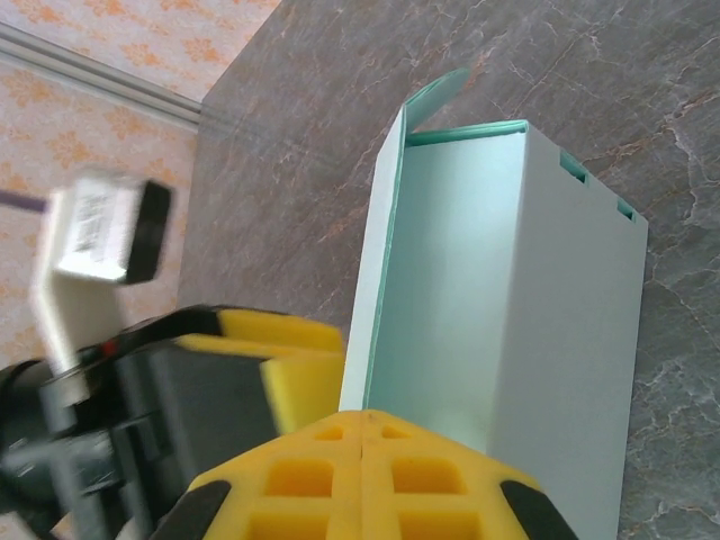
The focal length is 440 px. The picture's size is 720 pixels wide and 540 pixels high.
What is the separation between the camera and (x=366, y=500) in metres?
0.059

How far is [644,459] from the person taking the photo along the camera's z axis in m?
0.157

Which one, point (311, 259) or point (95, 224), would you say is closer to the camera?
point (95, 224)

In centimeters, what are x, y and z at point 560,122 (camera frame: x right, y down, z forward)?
(9.2, -6.8, 20.6)

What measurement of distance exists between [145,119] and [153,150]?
5.1 centimetres

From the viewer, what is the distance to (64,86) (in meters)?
0.639

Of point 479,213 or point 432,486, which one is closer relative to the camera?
point 432,486

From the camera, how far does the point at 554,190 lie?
0.116 metres

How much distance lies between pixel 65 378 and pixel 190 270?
46.8cm

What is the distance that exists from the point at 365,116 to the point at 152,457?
0.268 metres

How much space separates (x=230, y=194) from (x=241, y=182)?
32mm

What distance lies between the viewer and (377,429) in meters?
0.080

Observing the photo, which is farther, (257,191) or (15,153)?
(15,153)

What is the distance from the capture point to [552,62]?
8.44 inches

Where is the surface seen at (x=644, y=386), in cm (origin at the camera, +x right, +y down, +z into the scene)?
(10.3, 4.4, 16.1)

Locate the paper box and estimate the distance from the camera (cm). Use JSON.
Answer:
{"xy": [495, 281], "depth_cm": 10.6}

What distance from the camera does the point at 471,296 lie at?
10.8 centimetres

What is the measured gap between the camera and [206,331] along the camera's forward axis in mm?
206
